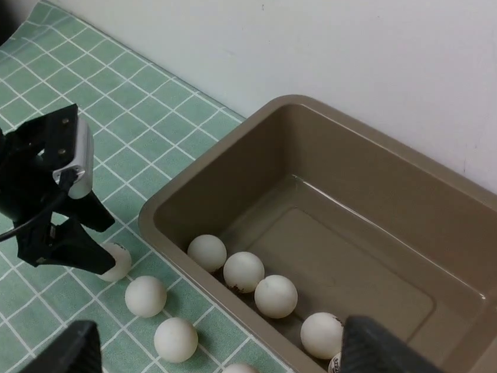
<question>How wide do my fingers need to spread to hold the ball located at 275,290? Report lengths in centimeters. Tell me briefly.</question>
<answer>To grasp the ball located at 275,290, the gripper must open about 4.1 cm.</answer>
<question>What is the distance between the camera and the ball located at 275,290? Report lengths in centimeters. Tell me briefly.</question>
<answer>The z-distance from the camera to the ball located at 275,290 is 50.4 cm.</answer>
